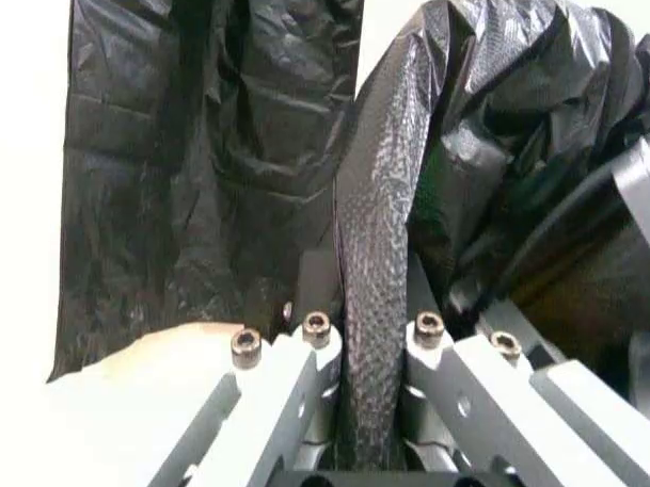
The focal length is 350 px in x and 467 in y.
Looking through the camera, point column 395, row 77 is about 4 inches away.
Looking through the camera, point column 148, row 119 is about 11 inches away.
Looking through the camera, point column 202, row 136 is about 15 inches away.
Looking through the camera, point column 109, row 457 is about 15 inches away.
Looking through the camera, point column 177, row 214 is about 14 inches away.
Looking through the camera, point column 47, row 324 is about 13 inches away.
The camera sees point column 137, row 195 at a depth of 12 inches.
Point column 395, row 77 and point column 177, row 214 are 12 inches apart.
